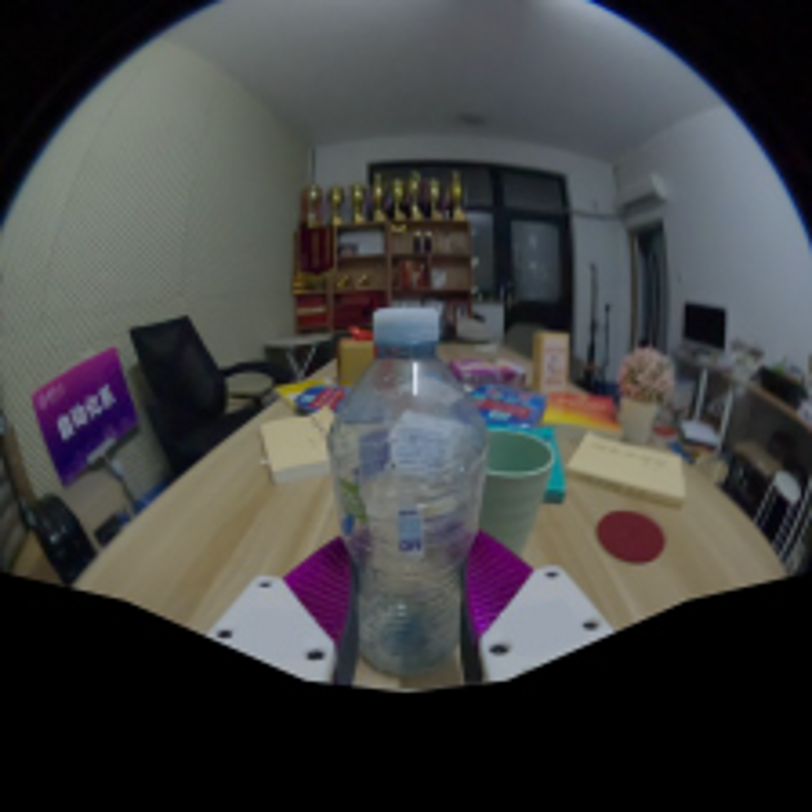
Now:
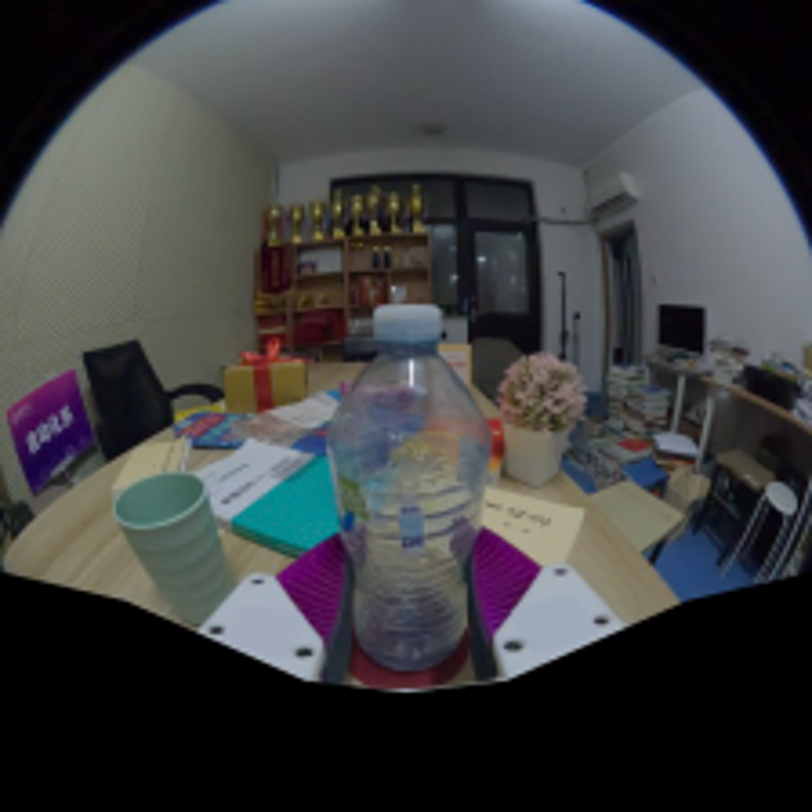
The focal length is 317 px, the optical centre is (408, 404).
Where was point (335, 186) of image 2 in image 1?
[373, 170]
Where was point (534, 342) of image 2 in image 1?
[566, 330]
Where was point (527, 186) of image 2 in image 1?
[560, 179]
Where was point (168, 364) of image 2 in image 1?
[217, 341]
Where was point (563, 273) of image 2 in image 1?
[594, 265]
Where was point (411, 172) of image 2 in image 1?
[448, 160]
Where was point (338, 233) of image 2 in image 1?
[379, 217]
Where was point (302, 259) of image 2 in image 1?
[342, 240]
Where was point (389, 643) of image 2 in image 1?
moved
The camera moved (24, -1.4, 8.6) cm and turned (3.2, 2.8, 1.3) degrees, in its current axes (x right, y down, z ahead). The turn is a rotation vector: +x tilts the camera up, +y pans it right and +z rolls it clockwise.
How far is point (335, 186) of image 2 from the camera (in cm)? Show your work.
In image 1: (373, 170)
Lens distortion: too large to triangulate
Estimated depth: about 298.4 cm
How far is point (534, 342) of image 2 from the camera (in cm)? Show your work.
In image 1: (566, 330)
Lens distortion: too large to triangulate
Estimated depth: about 351.6 cm
